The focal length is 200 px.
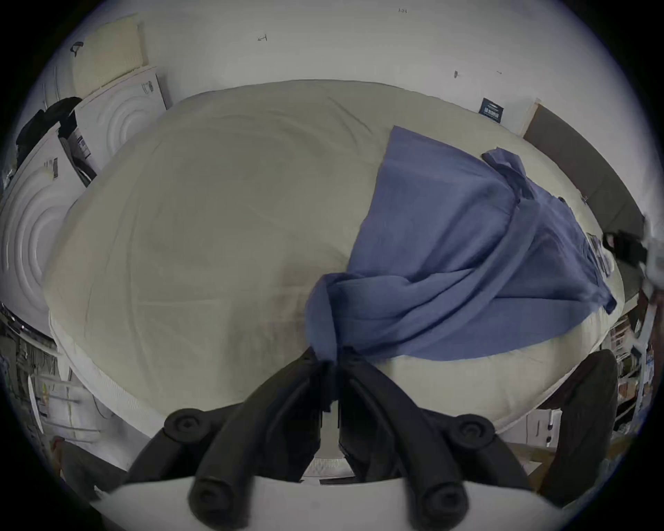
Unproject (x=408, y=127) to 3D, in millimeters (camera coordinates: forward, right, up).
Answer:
(291, 142, 261)

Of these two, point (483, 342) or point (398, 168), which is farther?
point (398, 168)

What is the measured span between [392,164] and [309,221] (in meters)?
0.134

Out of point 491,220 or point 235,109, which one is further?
point 235,109

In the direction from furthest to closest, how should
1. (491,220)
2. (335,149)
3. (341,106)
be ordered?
(341,106) > (335,149) > (491,220)

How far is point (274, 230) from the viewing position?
159 millimetres

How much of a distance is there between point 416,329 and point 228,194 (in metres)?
0.225

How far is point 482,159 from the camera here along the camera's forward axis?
0.889 ft

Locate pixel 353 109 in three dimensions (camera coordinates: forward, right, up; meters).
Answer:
(0.323, 0.044, 0.328)

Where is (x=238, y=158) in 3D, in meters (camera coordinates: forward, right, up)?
(0.213, -0.124, 0.142)

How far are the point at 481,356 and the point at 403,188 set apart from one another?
208 mm

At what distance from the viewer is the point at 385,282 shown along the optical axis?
154 millimetres

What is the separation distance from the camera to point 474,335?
16.2 centimetres

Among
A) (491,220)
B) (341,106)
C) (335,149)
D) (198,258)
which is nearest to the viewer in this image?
(198,258)

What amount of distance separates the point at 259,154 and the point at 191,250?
0.498 feet

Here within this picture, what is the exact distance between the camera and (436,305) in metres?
0.157

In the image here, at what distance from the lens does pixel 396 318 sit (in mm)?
157

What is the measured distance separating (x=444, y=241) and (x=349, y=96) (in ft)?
1.610

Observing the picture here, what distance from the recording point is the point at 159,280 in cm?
13.3

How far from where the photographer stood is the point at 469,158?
0.786 ft

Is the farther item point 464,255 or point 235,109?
point 235,109

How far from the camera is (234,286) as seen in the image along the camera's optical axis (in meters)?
0.140

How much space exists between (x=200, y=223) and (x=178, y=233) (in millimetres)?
26
